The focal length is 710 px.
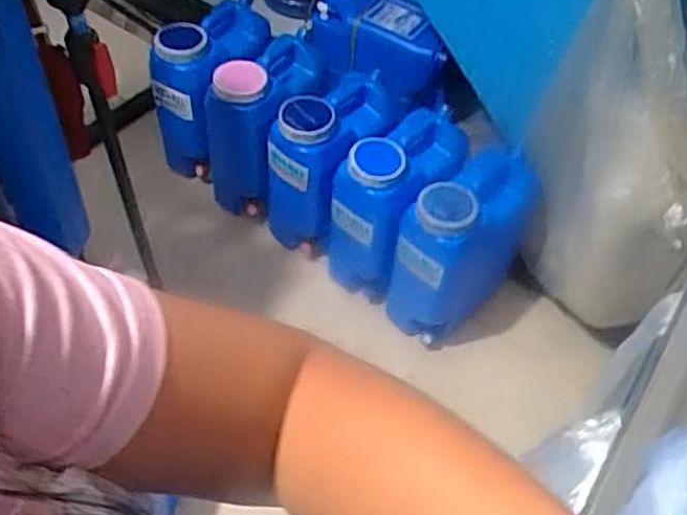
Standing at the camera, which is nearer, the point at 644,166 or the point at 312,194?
the point at 644,166

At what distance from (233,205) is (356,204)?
529 millimetres

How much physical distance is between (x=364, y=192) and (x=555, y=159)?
1.365 ft

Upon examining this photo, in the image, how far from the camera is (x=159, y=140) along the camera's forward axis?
202.4 centimetres

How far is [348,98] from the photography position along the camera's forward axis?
1745mm

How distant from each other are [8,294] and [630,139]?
1.250 metres

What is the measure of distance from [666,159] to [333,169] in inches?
25.64

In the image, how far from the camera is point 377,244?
1615mm

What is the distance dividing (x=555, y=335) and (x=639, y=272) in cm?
31.6

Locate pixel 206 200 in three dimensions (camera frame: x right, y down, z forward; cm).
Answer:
(-38.5, -16.1, 200.8)

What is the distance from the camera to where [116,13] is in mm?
2536

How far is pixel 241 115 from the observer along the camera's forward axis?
5.438ft

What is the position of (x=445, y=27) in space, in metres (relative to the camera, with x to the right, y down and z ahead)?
(0.298, -0.670, 2.061)

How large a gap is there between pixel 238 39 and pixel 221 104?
1.300 ft

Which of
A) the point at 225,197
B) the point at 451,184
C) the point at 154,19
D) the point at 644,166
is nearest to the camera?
the point at 644,166

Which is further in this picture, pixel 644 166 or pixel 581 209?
pixel 581 209

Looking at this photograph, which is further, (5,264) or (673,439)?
(673,439)

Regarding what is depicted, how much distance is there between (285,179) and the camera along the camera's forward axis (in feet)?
5.446

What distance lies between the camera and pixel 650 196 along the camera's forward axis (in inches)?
51.77

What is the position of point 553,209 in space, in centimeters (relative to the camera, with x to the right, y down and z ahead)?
(45.7, -10.4, 153.7)

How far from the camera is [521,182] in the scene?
1.599m

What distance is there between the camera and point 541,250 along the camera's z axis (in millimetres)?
1644

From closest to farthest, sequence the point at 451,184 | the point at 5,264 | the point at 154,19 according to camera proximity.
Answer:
the point at 5,264
the point at 451,184
the point at 154,19
